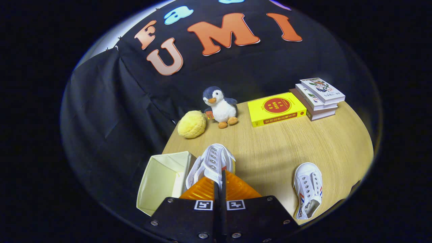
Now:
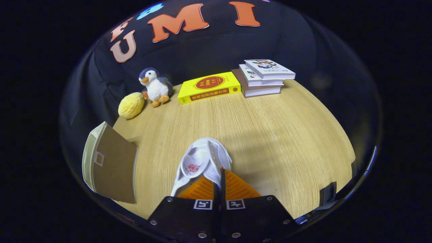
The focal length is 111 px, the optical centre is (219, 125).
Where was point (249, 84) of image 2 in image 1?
[314, 108]
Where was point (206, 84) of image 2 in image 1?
[275, 107]
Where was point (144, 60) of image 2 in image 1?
[196, 75]
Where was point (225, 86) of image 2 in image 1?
[294, 110]
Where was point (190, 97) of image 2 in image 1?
[263, 121]
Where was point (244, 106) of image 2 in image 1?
[312, 129]
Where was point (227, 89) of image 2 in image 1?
[296, 113]
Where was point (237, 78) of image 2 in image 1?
[300, 101]
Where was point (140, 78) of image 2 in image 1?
[206, 98]
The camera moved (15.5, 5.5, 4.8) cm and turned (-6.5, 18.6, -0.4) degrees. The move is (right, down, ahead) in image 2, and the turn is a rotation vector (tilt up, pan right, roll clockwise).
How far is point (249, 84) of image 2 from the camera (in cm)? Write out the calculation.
Match in image 1: (314, 108)
Lens distortion: too large to triangulate
Depth by eye ≈ 37.4 cm
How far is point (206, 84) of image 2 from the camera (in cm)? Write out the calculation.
Match in image 1: (275, 107)
Lens distortion: too large to triangulate
Depth by eye ≈ 44.7 cm
